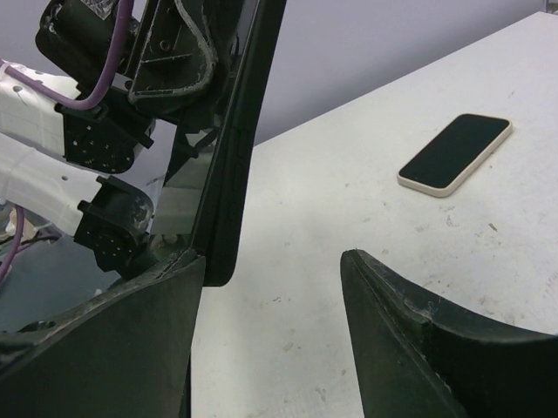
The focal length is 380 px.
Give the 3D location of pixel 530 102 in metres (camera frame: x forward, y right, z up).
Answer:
(0.500, 0.336, 0.143)

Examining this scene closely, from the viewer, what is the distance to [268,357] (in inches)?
14.64

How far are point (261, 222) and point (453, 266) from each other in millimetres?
261

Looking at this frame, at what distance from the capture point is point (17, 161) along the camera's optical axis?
398 millimetres

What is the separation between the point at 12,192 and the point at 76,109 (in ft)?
0.52

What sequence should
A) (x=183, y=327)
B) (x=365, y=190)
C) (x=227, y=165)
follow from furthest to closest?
1. (x=365, y=190)
2. (x=227, y=165)
3. (x=183, y=327)

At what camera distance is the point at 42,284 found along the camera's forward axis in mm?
641

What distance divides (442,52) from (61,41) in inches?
26.71

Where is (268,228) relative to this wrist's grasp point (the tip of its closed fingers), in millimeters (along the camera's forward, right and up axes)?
(372, -11, -9)

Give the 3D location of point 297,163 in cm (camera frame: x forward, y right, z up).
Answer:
(61.3, 3.0, 7.4)

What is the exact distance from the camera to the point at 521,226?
1.212 ft

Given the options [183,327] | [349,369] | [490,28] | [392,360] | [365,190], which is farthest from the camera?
[490,28]

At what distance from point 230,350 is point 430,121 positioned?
0.42m

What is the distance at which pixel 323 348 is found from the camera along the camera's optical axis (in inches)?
14.05

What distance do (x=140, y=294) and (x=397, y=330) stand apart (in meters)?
0.06

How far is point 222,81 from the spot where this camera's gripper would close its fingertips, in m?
0.09

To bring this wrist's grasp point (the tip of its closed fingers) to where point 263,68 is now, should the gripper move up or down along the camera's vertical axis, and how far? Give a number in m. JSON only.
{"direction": "up", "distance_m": 0.076}

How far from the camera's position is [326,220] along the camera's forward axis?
0.49 meters

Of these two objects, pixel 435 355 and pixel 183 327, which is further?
pixel 183 327

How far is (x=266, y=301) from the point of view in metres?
0.43

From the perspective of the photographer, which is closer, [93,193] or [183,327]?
[183,327]

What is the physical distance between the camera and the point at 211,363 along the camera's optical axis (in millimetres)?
393

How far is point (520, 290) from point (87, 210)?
1.418 ft

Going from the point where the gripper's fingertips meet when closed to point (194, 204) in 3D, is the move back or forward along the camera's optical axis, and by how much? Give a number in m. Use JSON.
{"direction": "forward", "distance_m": 0.022}

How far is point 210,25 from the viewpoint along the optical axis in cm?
19.2

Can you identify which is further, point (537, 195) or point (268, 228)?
point (268, 228)

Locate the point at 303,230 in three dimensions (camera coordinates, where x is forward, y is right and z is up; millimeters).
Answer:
(489, 32, -28)
